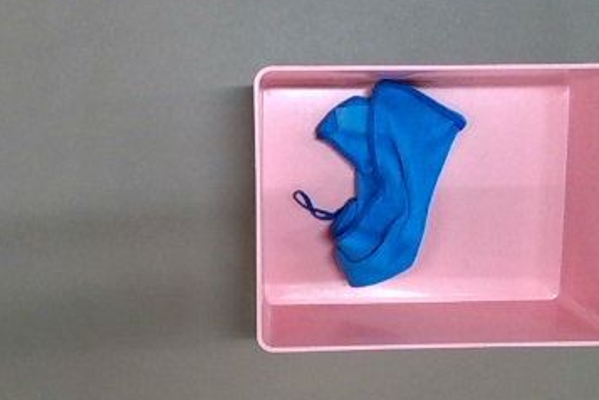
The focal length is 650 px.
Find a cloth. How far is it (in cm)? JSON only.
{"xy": [395, 136], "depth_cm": 60.1}
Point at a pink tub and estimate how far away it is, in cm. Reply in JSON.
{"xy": [526, 254], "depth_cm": 64.7}
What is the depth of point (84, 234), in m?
0.65
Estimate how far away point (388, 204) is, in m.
0.60
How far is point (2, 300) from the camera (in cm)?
65.5
